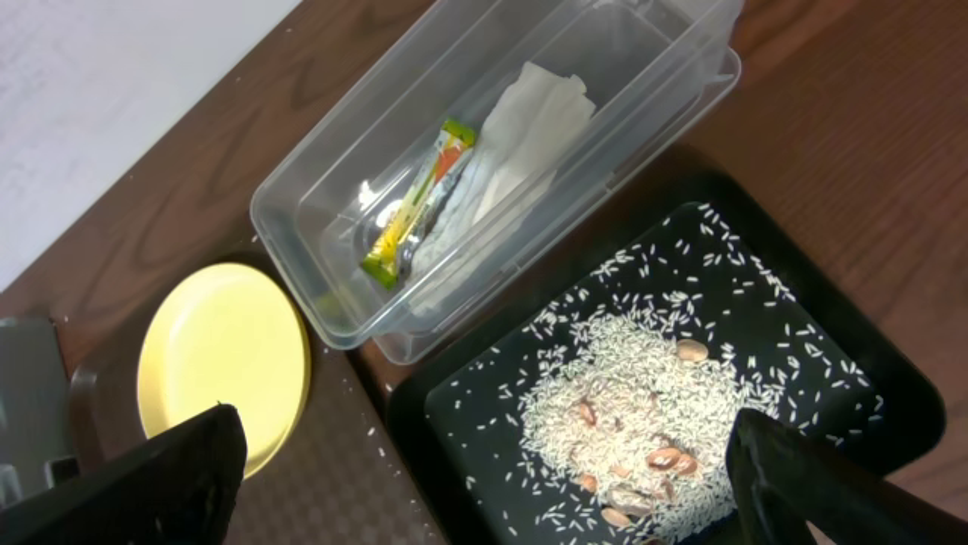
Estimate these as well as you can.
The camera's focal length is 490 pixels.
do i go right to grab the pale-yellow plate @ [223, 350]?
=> no
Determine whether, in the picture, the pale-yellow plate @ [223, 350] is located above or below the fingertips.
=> above
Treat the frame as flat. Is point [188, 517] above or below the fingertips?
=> below
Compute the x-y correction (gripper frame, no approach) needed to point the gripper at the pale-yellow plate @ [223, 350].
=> left 23.2 cm and down 17.5 cm
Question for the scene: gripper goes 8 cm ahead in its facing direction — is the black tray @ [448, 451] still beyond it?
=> yes
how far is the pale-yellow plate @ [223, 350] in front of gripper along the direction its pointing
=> 29.5 cm
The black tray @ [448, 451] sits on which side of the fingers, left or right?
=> left
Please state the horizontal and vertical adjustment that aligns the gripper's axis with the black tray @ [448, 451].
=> left 2.4 cm and down 19.6 cm
